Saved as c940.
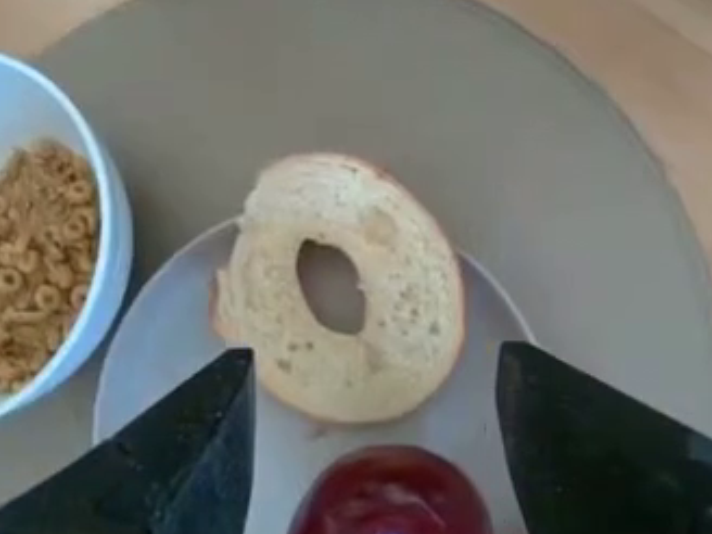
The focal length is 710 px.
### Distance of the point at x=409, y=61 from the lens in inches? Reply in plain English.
Estimated at 12 in.

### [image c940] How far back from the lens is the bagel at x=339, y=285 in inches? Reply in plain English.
Maybe 11 in.

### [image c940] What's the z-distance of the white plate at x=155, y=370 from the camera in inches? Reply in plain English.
Roughly 12 in.

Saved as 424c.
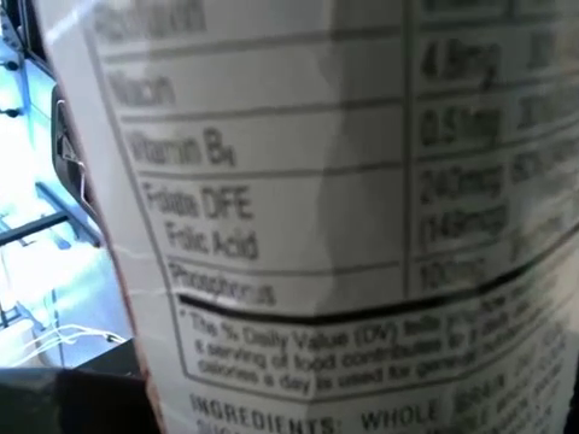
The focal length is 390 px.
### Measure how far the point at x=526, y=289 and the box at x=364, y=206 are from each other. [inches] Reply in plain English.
Roughly 1 in.

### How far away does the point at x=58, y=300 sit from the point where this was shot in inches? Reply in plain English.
Close to 152 in.

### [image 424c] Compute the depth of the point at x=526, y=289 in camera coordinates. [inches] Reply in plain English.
It's about 2 in away.

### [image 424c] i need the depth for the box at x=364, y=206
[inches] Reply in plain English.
Its depth is about 2 in.

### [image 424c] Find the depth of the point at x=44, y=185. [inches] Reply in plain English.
Close to 123 in.

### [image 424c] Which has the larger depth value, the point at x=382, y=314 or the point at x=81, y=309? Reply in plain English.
The farther one is the point at x=81, y=309.

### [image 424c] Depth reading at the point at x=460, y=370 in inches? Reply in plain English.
2 in from the camera.

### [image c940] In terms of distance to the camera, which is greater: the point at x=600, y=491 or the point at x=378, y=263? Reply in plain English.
The point at x=378, y=263.

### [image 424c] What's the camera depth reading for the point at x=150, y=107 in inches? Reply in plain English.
2 in from the camera.

